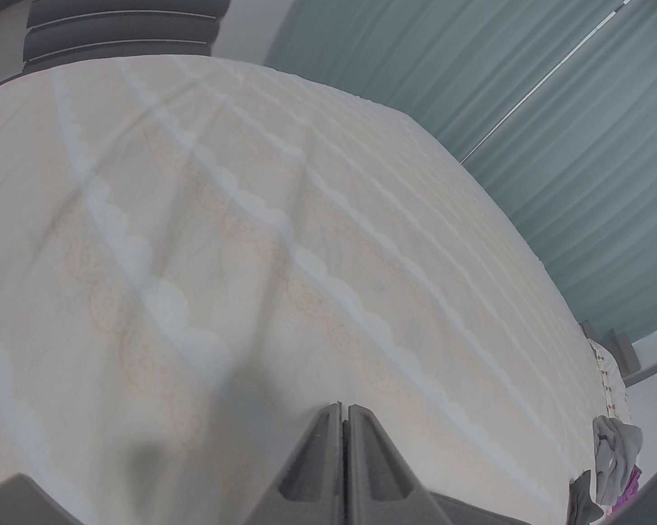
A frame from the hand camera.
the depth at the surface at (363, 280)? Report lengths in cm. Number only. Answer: 14.9
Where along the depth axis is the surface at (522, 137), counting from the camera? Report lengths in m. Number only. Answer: 0.896
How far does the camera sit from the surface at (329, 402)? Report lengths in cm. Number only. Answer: 9.3
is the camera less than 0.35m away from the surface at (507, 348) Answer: Yes
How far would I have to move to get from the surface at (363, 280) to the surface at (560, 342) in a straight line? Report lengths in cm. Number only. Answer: 56.1
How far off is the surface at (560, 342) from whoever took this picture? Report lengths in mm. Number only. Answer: 356
